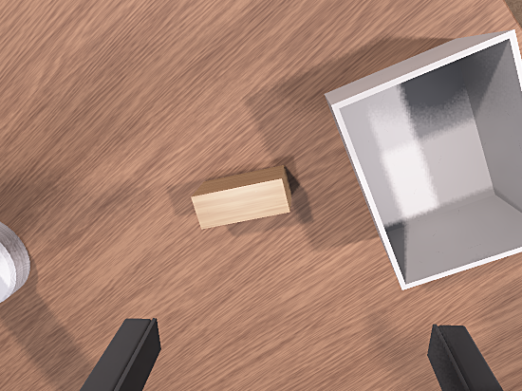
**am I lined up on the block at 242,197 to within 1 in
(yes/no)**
No.

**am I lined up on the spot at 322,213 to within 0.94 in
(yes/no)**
No.

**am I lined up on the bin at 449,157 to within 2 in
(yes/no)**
No.

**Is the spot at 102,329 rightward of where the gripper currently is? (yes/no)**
No.

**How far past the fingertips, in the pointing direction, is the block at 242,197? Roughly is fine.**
0.16 m.

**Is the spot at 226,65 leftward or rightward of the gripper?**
Left.

